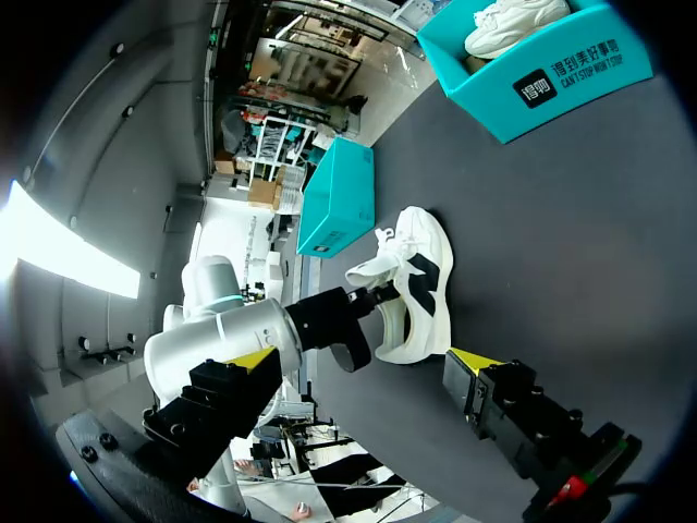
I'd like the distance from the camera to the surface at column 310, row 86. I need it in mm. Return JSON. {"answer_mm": 4091}
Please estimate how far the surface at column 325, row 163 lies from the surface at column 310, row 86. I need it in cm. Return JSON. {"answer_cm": 528.2}
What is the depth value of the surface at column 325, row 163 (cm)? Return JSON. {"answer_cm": 78.0}
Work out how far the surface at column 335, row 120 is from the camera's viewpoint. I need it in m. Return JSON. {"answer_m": 2.832}
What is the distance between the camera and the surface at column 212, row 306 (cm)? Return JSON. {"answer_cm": 27.2}
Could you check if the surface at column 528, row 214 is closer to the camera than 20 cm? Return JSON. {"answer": false}
